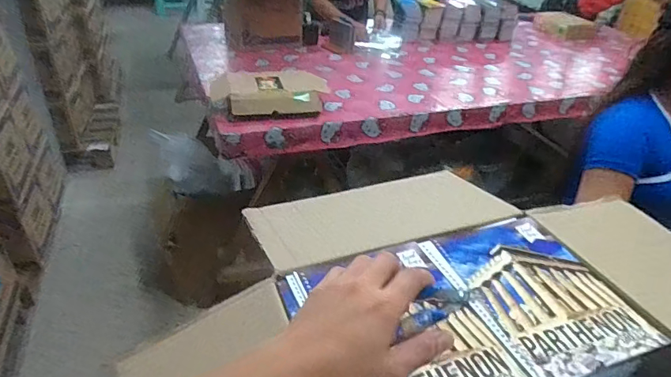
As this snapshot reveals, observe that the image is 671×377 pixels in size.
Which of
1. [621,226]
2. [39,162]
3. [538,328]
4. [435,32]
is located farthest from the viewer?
[435,32]

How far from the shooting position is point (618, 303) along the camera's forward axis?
481 millimetres

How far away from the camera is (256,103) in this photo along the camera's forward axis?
4.976 ft

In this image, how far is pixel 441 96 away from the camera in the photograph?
177.5cm

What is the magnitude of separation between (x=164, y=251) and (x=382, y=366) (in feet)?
5.65

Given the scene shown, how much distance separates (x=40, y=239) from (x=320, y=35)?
1.63 meters

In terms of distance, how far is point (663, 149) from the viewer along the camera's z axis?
0.93 meters

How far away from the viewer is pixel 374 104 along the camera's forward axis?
5.507 ft

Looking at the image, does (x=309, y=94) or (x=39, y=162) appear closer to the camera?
(x=309, y=94)

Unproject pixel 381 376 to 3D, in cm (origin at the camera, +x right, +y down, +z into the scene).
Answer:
(3.2, 13.2, 32.8)

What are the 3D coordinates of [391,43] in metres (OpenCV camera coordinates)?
(0.279, -0.724, 2.332)

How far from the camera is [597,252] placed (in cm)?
56.1

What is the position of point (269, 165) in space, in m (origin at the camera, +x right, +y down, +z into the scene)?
(-0.258, -0.090, 1.830)

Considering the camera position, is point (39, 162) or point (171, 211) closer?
point (171, 211)

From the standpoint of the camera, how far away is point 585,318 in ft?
1.52

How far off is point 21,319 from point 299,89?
1.44 m

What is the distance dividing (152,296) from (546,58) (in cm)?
218.8

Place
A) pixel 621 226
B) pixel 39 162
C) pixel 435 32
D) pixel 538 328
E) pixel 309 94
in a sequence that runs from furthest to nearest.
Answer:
1. pixel 435 32
2. pixel 39 162
3. pixel 309 94
4. pixel 621 226
5. pixel 538 328

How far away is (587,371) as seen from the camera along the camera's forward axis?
1.355ft

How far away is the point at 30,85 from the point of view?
93.42 inches

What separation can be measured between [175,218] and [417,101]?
105.7 centimetres

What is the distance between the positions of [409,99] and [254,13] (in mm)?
924
